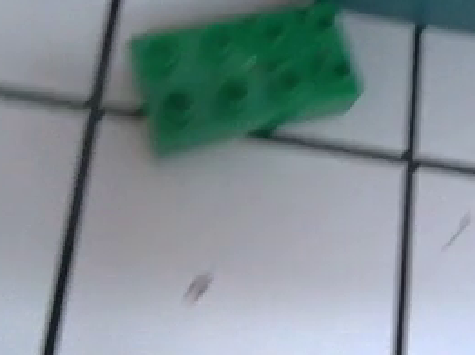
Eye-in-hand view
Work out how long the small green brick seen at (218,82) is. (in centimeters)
6.0 centimetres.
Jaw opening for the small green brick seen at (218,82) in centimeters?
3.2 centimetres
